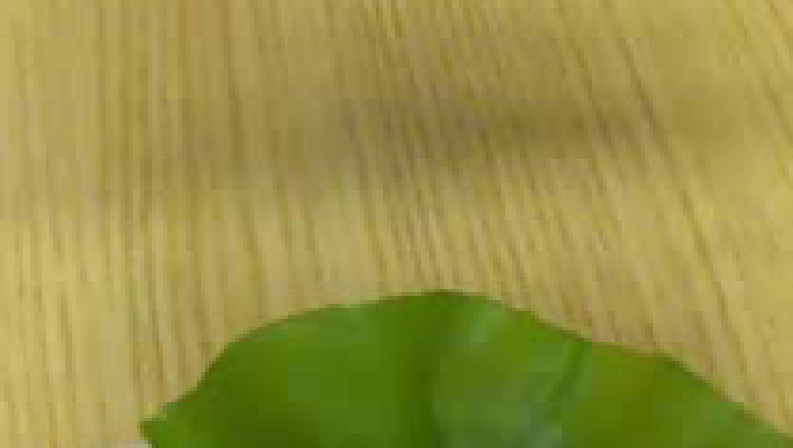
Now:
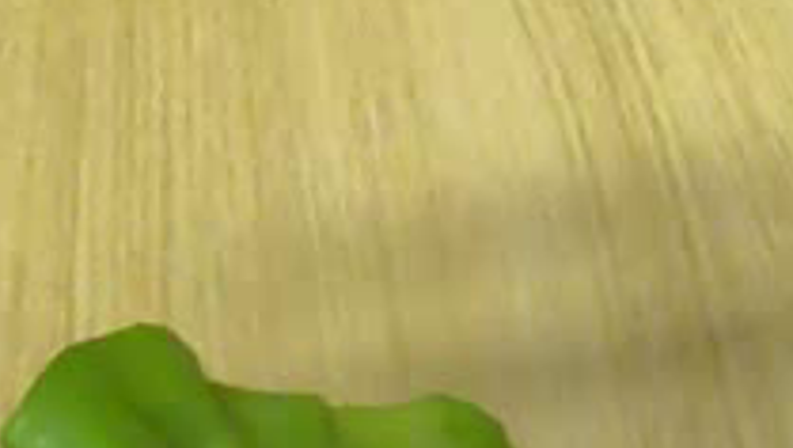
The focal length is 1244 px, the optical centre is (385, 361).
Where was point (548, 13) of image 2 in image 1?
out of view
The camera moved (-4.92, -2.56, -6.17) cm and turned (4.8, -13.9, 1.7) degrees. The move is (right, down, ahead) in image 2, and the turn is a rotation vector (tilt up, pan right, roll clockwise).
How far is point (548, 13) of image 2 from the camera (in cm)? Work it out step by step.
In image 1: out of view, so can't triangulate
Depth ≈ 33.1 cm
